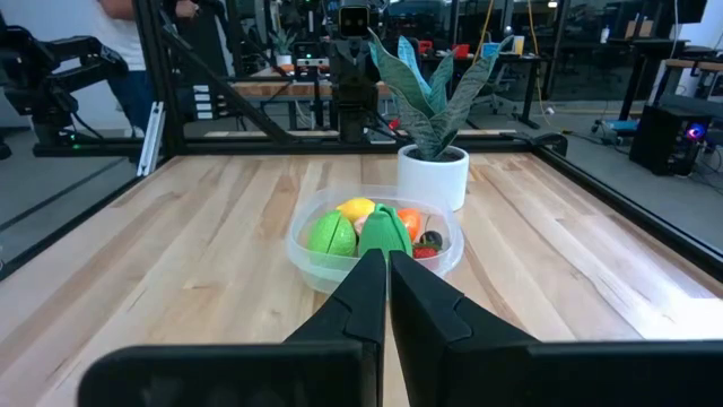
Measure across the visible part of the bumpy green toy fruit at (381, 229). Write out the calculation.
Actual size ≈ 3.7 cm
Edges: (362, 229), (406, 231)
Apparent size = √((406 − 362)² + (231 − 229)²) = 44 px
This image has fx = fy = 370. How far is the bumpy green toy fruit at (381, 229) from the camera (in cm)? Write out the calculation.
Distance from the camera = focal length × actual size ÷ apparent size = 370 × 3.7 ÷ 44 = 31.1 cm
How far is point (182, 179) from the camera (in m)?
0.617
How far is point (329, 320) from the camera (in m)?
0.065
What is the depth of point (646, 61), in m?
3.523
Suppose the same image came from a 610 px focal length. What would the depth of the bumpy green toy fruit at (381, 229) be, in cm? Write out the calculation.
Distance from the camera = focal length × actual size ÷ apparent size = 610 × 3.7 ÷ 44 = 51.3 cm
